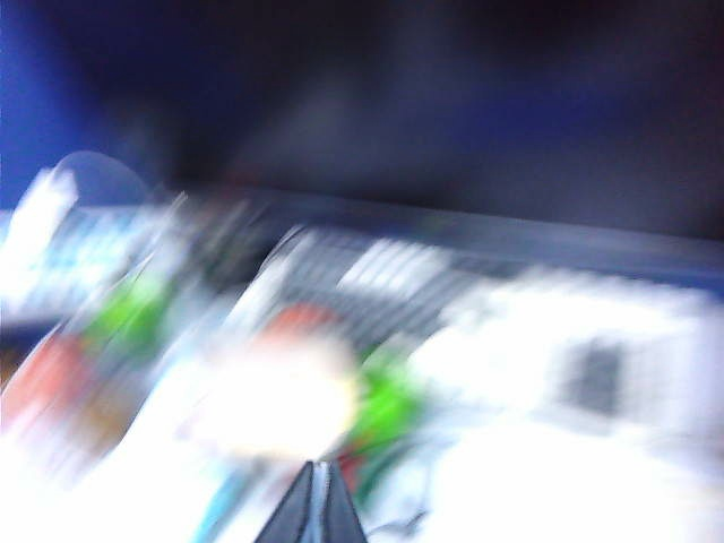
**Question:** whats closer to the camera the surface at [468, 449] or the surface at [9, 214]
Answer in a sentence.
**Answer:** Pretty sure it's the surface at [468, 449].

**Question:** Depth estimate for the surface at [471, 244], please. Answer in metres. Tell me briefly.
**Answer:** About 0.531 metres.

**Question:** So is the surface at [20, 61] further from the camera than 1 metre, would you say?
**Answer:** no

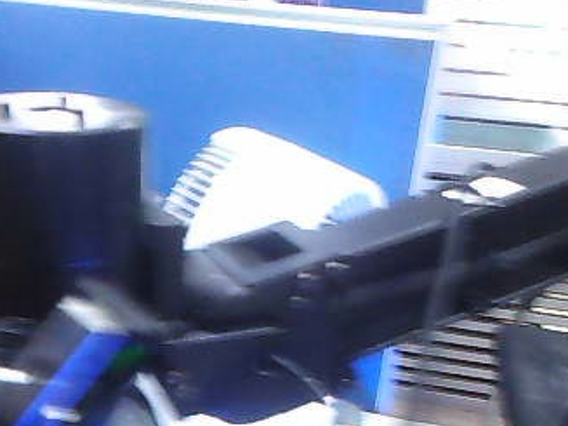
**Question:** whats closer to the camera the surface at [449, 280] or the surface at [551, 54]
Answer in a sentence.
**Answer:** Pretty sure it's the surface at [449, 280].

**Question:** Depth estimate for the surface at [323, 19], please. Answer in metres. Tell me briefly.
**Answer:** About 0.858 metres.

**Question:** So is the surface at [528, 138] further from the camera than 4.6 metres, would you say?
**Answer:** no

